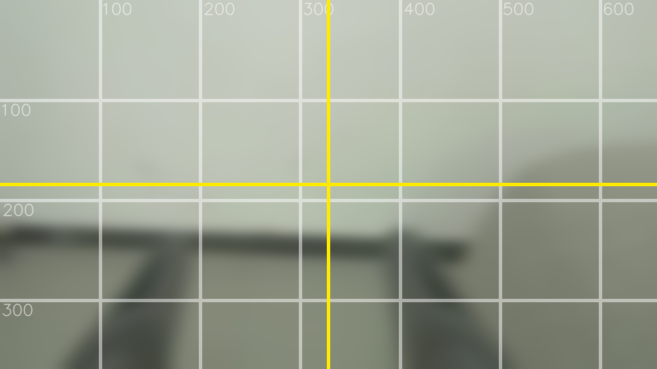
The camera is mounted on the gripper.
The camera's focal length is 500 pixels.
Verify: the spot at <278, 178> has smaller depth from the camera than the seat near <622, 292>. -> no
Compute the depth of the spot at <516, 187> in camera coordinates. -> It's roughly 48.5 cm from the lens.
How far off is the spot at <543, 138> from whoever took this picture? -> 73.4 cm, roughly.
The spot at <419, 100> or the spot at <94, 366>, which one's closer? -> Pretty sure it's the spot at <94, 366>.
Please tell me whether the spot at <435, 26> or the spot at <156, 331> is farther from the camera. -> Farther: the spot at <435, 26>
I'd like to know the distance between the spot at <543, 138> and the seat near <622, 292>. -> My estimate is 44.8 cm.
